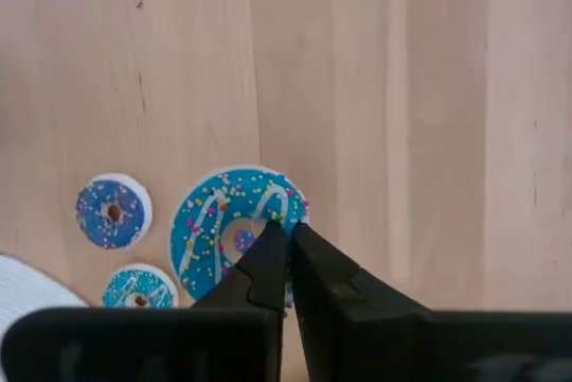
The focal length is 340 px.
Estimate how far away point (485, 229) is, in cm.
21.9
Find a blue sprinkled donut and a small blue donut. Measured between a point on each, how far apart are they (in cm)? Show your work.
Blue sprinkled donut: pixel (113, 210), depth ≈ 22.0 cm
Small blue donut: pixel (142, 288), depth ≈ 22.2 cm
Difference across the image ≈ 5.3 cm
Depth difference = 22.2 - 22.0 = 0.2 cm
Total distance = sqrt(difference across the image^2 + depth difference^2) = sqrt(5.3^2 + 0.2^2) = 5.3 cm
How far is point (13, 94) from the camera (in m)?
0.227
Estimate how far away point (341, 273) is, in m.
0.072
